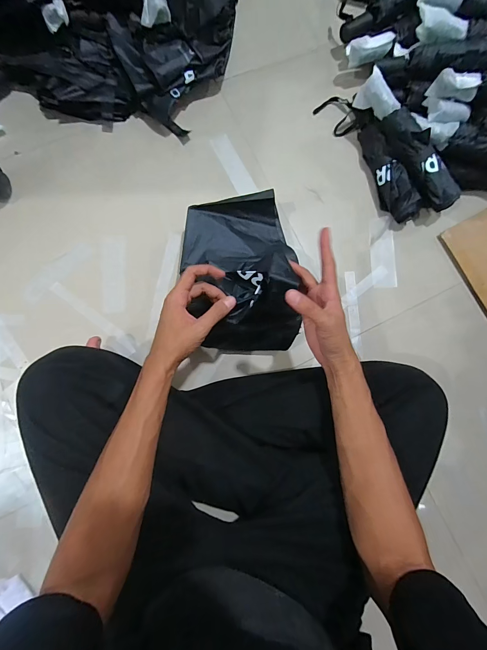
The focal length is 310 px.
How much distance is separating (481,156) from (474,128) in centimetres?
5.3

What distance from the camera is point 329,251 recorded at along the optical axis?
41.4cm

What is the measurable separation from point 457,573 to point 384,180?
73.1 cm

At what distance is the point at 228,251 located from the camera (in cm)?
55.1

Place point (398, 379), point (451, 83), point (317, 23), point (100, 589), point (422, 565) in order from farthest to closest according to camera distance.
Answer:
point (317, 23), point (451, 83), point (398, 379), point (422, 565), point (100, 589)

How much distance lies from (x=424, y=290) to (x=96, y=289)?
64.4 cm

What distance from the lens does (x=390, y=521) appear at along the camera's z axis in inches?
14.00

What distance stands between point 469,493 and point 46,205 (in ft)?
3.161

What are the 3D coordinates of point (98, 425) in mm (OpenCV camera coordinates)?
(-171, 118, 368)

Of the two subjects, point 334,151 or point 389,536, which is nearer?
point 389,536

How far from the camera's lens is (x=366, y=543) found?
0.360m

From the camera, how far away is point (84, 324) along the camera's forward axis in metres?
0.565

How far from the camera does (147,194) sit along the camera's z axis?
61.4cm

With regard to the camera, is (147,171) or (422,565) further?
(147,171)

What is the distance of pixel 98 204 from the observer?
1.980ft

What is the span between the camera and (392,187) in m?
0.601

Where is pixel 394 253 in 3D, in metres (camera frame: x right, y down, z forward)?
(0.308, -0.146, 0.634)

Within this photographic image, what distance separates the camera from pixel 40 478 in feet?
1.236

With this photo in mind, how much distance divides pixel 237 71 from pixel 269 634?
89.5 cm

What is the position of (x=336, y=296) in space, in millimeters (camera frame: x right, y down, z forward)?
(125, -39, 418)

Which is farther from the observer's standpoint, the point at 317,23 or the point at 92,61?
the point at 317,23

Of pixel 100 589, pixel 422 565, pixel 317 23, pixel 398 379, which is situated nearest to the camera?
pixel 100 589

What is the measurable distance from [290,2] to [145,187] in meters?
0.525
